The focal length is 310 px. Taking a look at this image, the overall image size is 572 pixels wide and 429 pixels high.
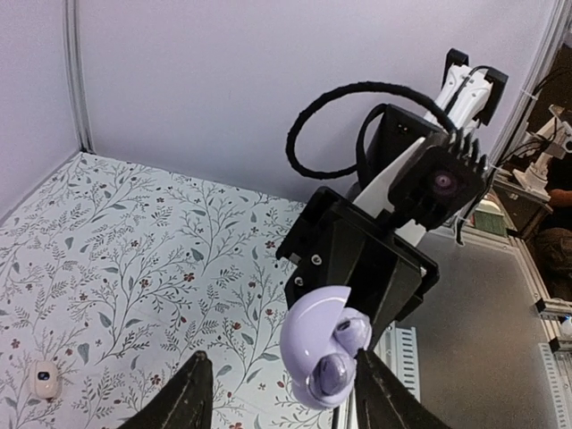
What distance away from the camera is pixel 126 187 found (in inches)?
24.05

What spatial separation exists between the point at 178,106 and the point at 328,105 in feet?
1.095

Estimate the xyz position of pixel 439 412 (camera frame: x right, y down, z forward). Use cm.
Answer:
(23.4, 30.3, 34.8)

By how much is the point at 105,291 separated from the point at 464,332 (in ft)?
2.048

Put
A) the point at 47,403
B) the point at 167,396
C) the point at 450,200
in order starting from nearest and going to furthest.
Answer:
the point at 167,396 < the point at 450,200 < the point at 47,403

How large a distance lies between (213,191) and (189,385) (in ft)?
1.964

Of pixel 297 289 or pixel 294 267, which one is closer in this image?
pixel 297 289

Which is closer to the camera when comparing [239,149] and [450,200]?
[450,200]

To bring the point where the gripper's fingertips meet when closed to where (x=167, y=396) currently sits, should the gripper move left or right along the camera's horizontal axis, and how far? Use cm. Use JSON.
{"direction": "left", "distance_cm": 3.0}

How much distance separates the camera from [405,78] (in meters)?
0.517

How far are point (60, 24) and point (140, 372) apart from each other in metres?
0.749

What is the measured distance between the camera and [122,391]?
31.1 cm

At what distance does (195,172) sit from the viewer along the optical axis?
741 mm

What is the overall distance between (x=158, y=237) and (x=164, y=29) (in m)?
0.428

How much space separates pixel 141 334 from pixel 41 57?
0.631 metres

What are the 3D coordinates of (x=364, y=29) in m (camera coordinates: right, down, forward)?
(0.147, -0.331, 0.477)

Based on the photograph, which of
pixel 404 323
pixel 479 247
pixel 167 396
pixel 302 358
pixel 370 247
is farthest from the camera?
pixel 479 247

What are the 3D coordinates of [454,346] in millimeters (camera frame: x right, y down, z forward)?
(299, 238, 441)

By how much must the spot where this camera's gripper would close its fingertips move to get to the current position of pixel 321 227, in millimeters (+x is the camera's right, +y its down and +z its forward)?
(22, -42, 86)

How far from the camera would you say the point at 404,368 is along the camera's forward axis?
15.83 inches

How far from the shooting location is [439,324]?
474mm

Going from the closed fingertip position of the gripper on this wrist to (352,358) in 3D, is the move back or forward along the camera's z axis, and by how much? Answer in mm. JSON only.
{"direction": "forward", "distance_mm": 17}

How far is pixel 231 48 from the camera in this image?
542 millimetres

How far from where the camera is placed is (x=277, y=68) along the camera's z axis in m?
0.554

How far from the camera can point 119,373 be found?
329mm

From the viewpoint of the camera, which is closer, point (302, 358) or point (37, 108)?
point (302, 358)

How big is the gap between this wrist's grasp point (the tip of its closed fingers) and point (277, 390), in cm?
32.5
